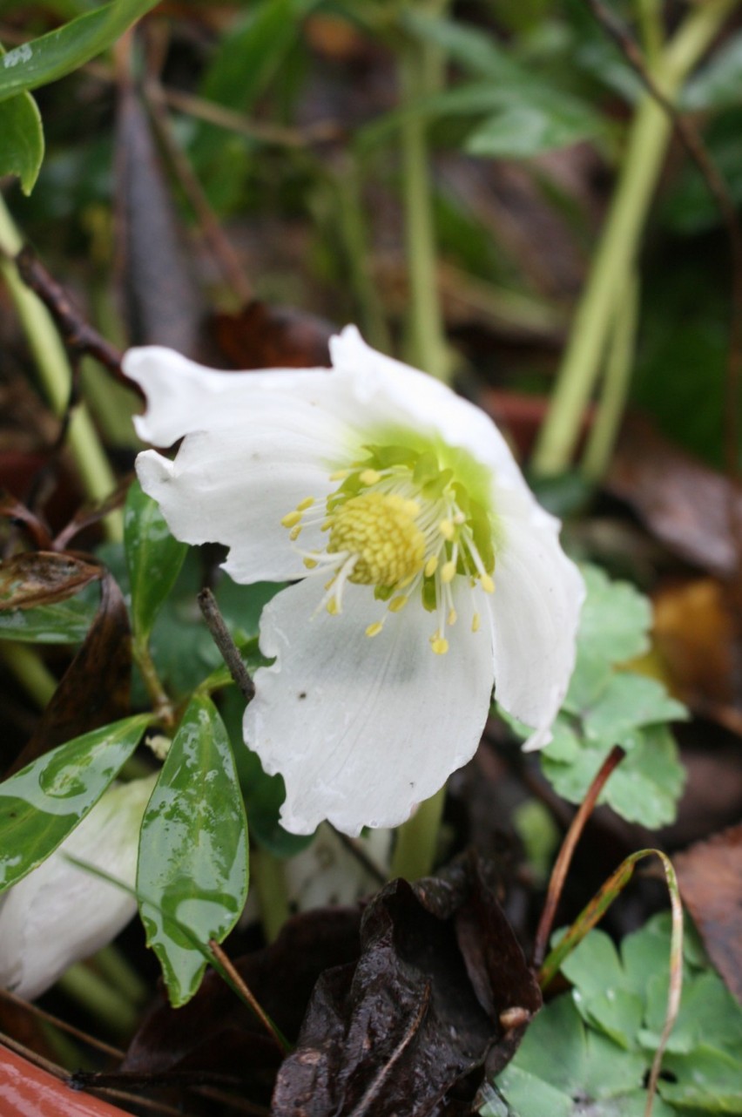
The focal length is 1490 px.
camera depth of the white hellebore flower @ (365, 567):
190 mm
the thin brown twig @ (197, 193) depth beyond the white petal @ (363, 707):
99 mm
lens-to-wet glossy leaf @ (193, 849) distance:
177 mm
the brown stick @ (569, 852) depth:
203 mm
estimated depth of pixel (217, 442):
187 mm
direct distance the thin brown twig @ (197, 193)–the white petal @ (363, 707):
138 mm
